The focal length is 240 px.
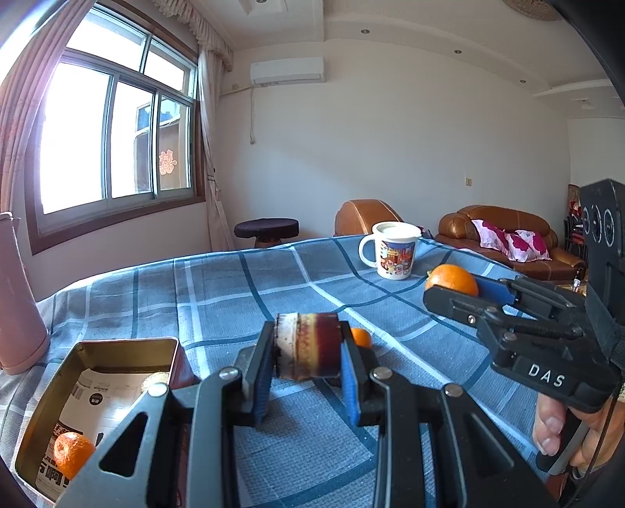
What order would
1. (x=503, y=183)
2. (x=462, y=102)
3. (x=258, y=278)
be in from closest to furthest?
(x=258, y=278) → (x=462, y=102) → (x=503, y=183)

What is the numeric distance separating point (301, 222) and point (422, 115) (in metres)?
1.90

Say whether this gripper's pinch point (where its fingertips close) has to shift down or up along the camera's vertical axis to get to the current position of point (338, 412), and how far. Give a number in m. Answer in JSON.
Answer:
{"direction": "down", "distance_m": 0.091}

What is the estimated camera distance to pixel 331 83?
2009 mm

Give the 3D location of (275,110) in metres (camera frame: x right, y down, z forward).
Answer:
(-0.318, -1.690, 2.152)

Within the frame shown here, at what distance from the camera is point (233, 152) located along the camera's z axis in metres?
2.32

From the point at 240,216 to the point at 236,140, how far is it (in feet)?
2.87

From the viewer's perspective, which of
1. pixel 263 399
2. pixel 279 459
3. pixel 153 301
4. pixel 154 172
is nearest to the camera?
pixel 263 399

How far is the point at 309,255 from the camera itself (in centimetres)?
47.6

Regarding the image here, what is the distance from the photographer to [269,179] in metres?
2.42

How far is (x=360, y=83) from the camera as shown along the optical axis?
1.98 m

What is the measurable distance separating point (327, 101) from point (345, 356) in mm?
2702

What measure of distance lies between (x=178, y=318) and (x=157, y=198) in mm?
1680

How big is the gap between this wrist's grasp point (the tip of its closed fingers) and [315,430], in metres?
0.10

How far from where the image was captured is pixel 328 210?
2505 millimetres

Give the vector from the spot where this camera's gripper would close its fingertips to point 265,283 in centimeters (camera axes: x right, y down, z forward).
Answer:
(-6.9, -0.7, 28.3)

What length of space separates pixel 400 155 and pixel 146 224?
2470mm

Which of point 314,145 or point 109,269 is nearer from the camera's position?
point 109,269

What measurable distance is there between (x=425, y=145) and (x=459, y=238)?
3.597 ft

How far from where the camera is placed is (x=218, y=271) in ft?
1.32

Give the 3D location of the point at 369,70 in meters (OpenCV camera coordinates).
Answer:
(0.715, -2.199, 1.915)

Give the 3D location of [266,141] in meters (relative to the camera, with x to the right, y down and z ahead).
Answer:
(-0.413, -1.347, 2.279)

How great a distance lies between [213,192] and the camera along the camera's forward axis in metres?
2.19

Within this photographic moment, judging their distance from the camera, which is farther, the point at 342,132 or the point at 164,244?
the point at 342,132

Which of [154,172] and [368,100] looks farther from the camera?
[368,100]

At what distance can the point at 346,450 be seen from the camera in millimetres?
141

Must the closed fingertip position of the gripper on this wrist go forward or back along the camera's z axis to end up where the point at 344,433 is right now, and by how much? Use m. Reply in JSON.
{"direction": "forward", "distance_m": 0.026}
